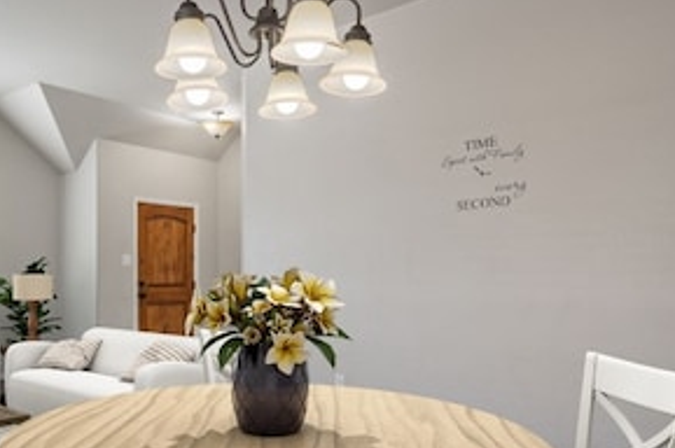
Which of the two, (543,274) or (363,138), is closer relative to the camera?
(543,274)

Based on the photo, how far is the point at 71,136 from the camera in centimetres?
616

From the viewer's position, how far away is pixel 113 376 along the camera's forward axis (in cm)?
425

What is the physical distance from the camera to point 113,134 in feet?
21.5

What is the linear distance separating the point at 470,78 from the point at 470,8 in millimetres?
412

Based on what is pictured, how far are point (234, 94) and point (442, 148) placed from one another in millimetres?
2448

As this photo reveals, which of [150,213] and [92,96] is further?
[150,213]

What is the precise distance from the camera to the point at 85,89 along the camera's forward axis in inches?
227

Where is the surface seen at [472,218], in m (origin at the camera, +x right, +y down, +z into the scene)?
(0.76, -0.02, 3.96)

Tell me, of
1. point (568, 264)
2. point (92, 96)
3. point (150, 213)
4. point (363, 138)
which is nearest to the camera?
point (568, 264)

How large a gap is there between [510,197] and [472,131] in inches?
17.9

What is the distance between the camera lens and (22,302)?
19.7 ft

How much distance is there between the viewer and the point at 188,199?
7.50 metres

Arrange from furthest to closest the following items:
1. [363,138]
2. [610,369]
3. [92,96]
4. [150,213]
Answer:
[150,213] > [92,96] > [363,138] > [610,369]

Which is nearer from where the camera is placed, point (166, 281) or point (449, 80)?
point (449, 80)

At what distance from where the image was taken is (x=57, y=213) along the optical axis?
6729 millimetres

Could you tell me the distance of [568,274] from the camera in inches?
143

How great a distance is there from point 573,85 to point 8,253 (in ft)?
17.6

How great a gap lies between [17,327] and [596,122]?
211 inches

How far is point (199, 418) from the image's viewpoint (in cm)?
159

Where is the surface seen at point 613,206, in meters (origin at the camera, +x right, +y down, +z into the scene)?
(1.37, -0.07, 3.57)

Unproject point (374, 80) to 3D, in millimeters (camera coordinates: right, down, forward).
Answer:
(98, -439, 2083)

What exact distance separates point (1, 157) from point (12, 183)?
0.93ft
